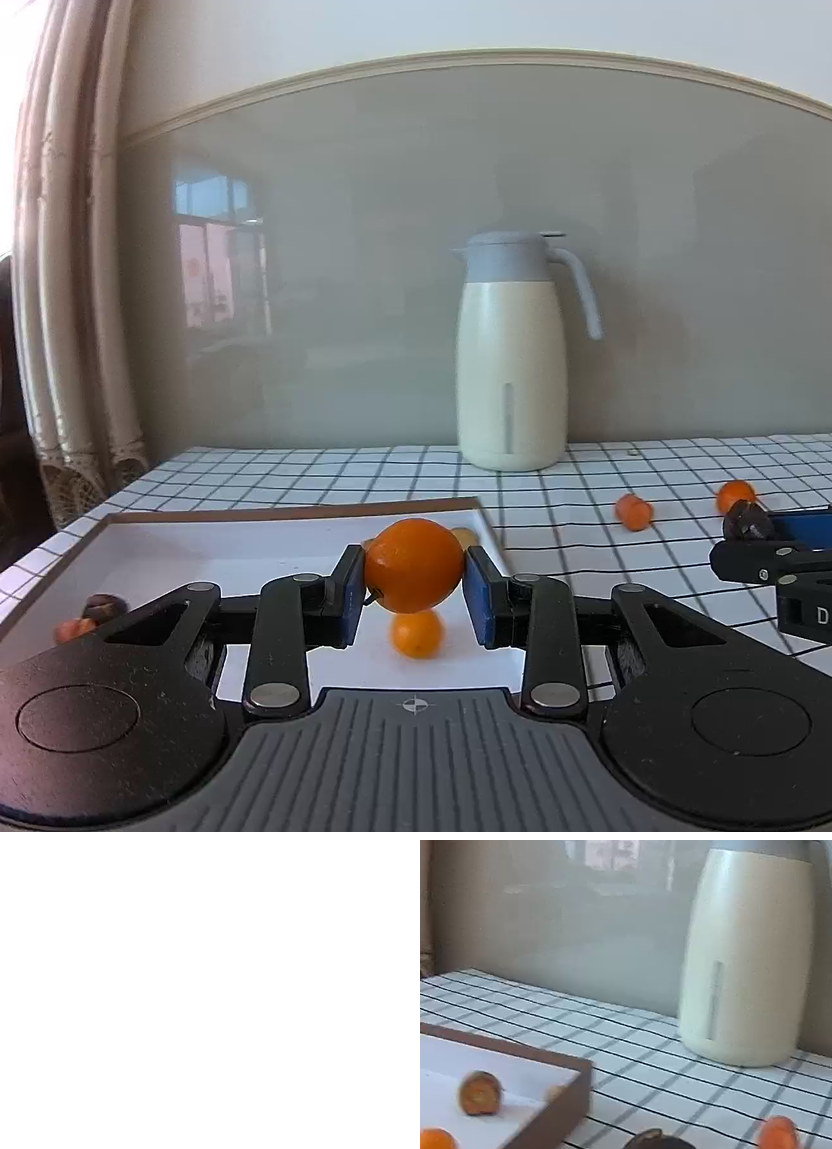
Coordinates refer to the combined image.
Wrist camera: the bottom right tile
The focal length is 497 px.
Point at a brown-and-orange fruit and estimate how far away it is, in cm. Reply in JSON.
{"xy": [480, 1093], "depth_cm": 36.8}
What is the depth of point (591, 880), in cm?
67.0
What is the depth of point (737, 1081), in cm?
49.0
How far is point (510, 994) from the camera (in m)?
0.687
